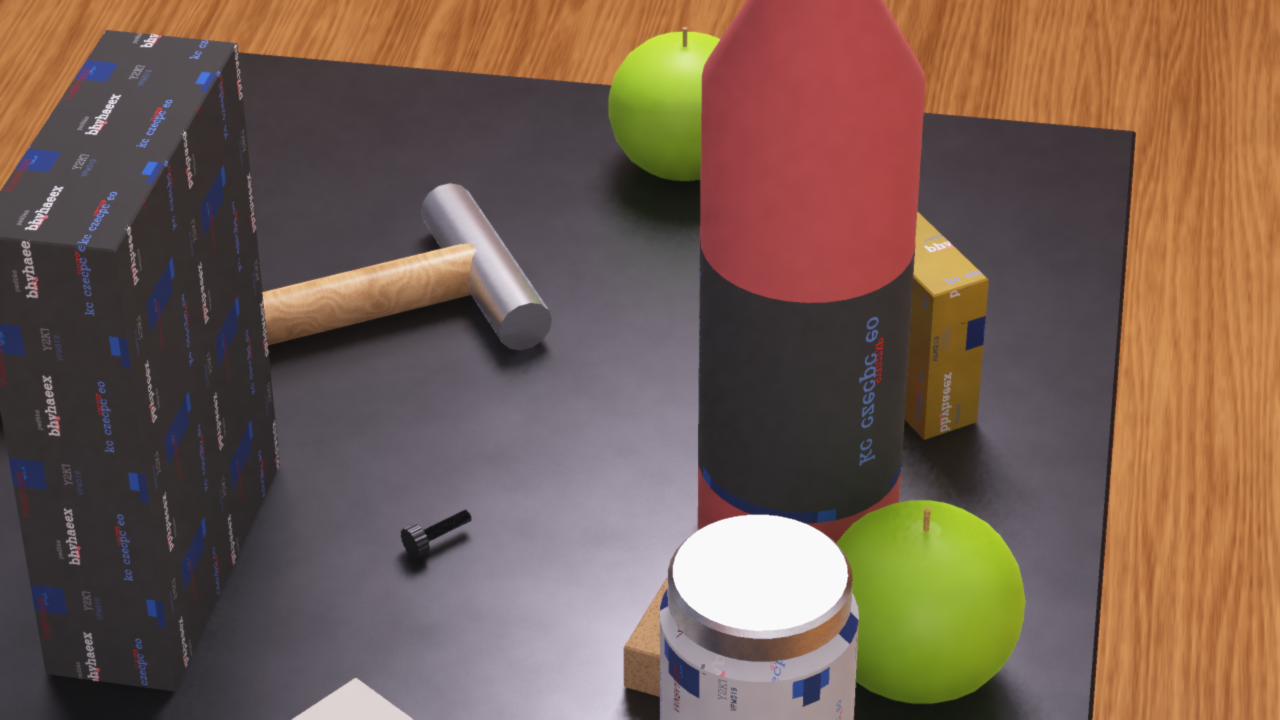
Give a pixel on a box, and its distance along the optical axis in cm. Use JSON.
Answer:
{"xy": [135, 356], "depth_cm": 112.9}

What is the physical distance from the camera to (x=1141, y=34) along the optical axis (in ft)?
9.259

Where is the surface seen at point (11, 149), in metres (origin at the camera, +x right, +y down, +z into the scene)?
(-0.566, -0.190, 2.673)

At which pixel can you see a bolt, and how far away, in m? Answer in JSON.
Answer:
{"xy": [422, 538], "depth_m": 1.286}

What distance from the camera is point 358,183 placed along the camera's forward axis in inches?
60.15

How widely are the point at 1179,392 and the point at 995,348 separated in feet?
3.293

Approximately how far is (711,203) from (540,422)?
0.221m

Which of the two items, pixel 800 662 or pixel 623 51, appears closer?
pixel 800 662

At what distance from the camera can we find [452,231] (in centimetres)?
145.3

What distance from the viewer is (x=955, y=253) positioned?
133.3 centimetres

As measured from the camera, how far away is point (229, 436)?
1262 millimetres

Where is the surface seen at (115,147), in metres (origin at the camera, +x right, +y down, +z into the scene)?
(-0.203, -0.082, 1.148)

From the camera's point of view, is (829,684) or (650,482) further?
(650,482)

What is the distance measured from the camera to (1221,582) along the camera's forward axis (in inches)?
86.56

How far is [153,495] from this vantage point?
3.838 feet

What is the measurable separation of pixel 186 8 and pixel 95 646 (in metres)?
1.725

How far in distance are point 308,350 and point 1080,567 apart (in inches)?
15.09

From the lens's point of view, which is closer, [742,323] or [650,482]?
[742,323]

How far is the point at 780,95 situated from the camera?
1133 millimetres
